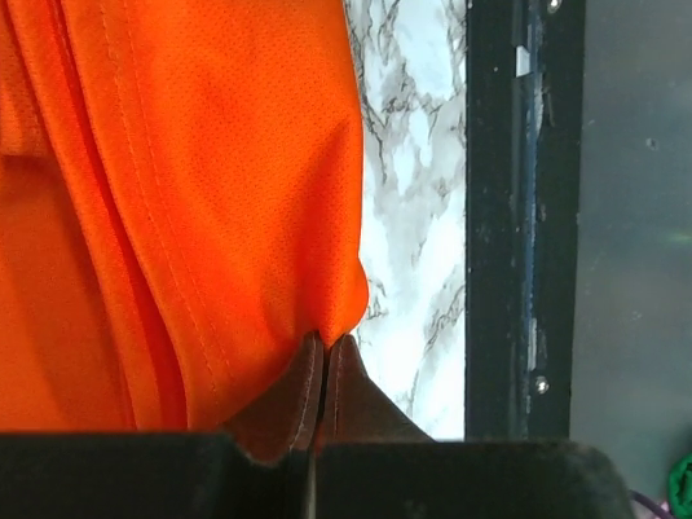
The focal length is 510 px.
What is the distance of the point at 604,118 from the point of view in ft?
1.205

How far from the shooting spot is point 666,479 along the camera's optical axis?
0.564 m

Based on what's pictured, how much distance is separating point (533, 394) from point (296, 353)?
0.262 metres

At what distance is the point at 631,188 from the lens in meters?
0.414

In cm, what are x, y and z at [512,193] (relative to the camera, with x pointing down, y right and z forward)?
(-3.9, 10.0, 30.4)

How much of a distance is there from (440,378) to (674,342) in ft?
1.299

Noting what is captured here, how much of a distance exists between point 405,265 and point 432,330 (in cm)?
4.2

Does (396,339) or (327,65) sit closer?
(327,65)

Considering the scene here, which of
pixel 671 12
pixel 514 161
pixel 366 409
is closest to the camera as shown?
pixel 366 409

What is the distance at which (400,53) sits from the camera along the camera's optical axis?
0.759 ft

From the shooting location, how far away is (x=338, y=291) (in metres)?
0.132

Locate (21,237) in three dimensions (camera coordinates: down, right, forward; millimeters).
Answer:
(-6, -84, 132)

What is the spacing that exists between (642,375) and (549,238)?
247 millimetres

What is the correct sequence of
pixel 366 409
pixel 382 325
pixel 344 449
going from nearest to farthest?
1. pixel 344 449
2. pixel 366 409
3. pixel 382 325

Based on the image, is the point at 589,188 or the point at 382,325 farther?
the point at 589,188

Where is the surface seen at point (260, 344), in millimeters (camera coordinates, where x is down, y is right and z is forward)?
(24, -24, 140)

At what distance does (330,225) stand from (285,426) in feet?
0.212

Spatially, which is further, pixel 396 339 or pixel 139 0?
pixel 396 339

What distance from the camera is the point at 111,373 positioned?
5.55 inches

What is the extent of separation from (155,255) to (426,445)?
0.370 feet

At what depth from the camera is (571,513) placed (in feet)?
0.095

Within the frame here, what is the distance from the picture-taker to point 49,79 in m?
0.120

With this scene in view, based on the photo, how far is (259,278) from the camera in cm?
14.0
